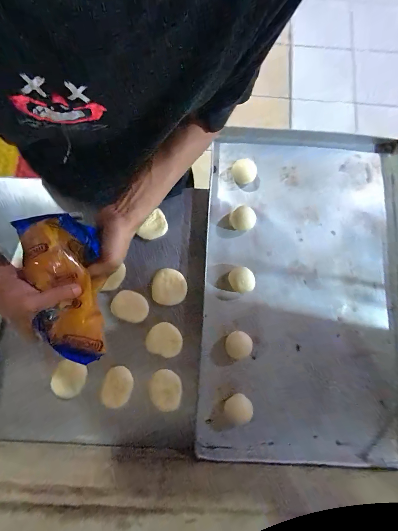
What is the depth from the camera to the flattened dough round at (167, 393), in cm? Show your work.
Opposite edges: (165, 369), (165, 412)
Actual size parallel to the image plane: about 8.8 cm
Size in pixels = 412 - 369 = 43 px
Focal length: about 250 px
Distance = focal length * actual size / size in pixels = 250 * 8.8 / 43 = 51.2 cm
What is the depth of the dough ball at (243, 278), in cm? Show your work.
Opposite edges: (227, 279), (255, 279)
Actual size parallel to the image plane: about 6.0 cm
Size in pixels = 255 - 227 = 28 px
Distance = focal length * actual size / size in pixels = 250 * 6.0 / 28 = 53.6 cm
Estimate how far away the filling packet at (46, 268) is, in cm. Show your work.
Opposite edges: (52, 214), (81, 364)
Actual size parallel to the image plane: about 20.4 cm
Size in pixels = sqrt((81 - 52)^2 + (364 - 214)^2) = 153 px
Distance = focal length * actual size / size in pixels = 250 * 20.4 / 153 = 33.3 cm
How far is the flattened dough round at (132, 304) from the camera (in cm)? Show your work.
Opposite edges: (110, 307), (149, 307)
Actual size parallel to the image plane: about 8.2 cm
Size in pixels = 149 - 110 = 39 px
Distance = focal length * actual size / size in pixels = 250 * 8.2 / 39 = 52.6 cm
